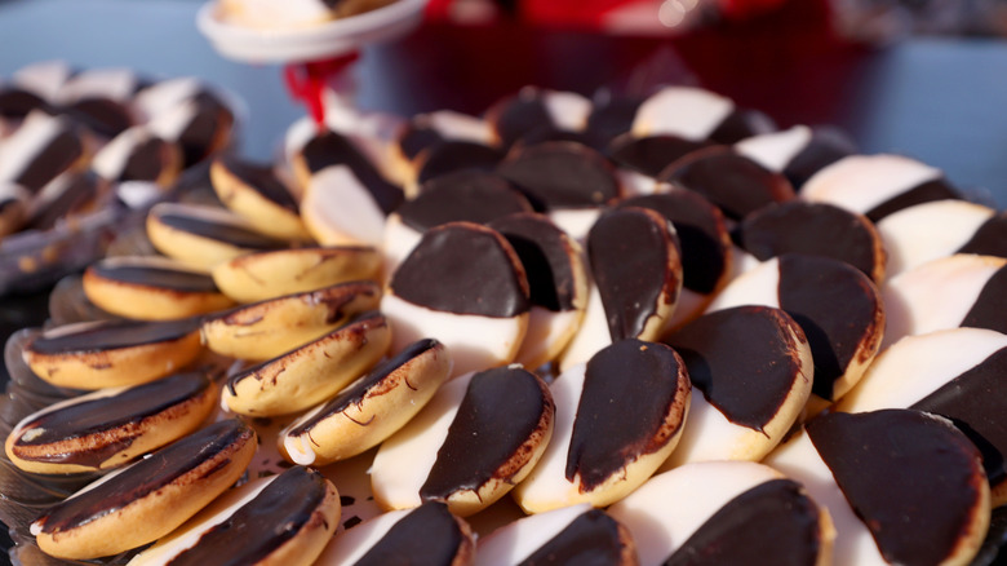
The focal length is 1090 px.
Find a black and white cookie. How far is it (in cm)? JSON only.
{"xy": [467, 442], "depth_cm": 36.3}
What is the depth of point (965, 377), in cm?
36.0
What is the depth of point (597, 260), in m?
0.423
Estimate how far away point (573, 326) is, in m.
0.414
